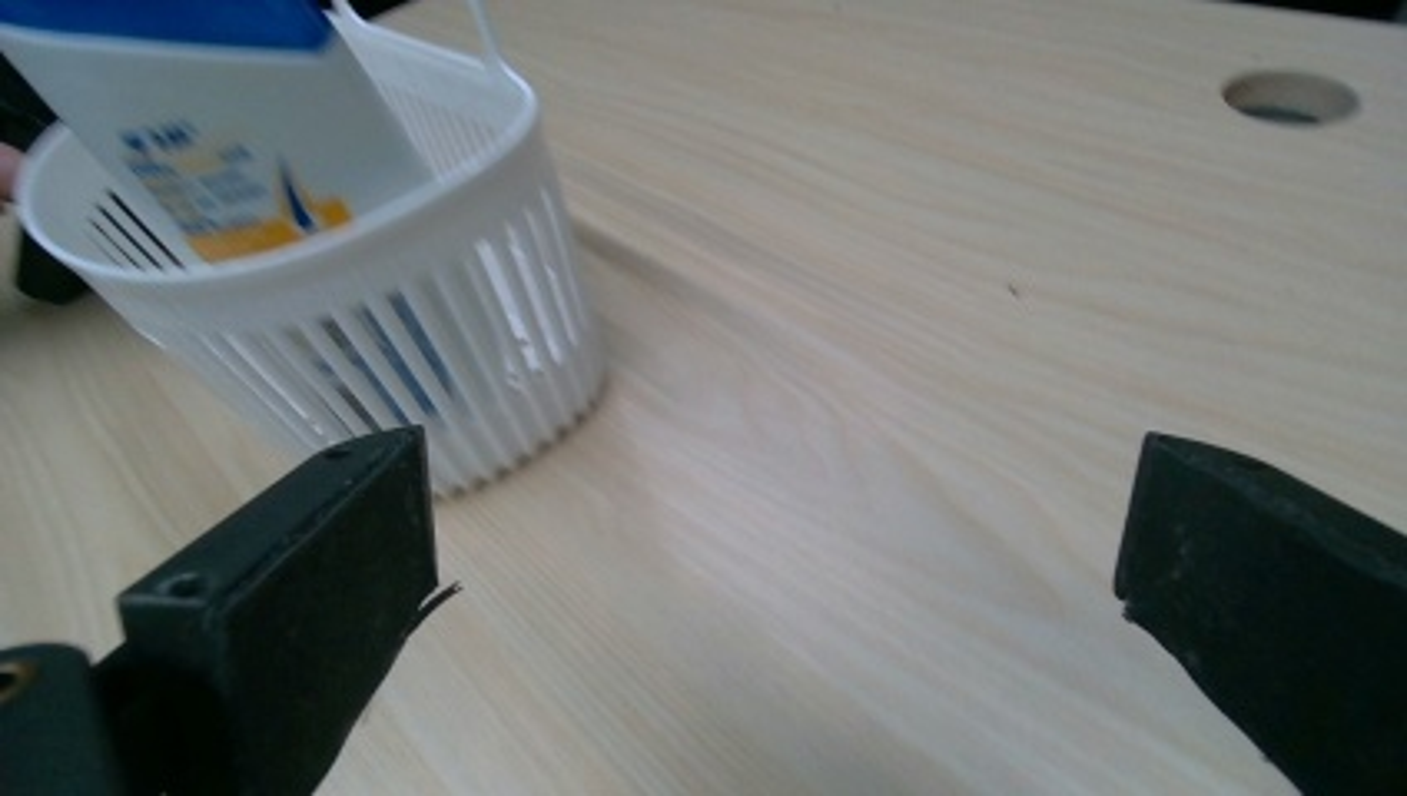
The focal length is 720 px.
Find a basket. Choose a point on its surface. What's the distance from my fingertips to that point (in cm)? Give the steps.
Where the fingertips would meet: pixel (759, 439), depth ≈ 11.2 cm
Basket: pixel (403, 323), depth ≈ 17.8 cm
Forward = object depth - fingertip depth = 17.8 - 11.2 = 6.6 cm
Right of the fingertips ≈ -8.3 cm
Down from the fingertips ≈ -2.5 cm
Distance = √(forward² + right² + down²) = √(6.6² + (-8.3)² + (-2.5)²) = 10.9 cm
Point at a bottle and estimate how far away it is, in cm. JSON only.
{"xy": [214, 91], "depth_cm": 13.9}
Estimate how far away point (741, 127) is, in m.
0.360
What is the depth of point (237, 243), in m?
0.160
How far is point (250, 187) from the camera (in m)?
0.152
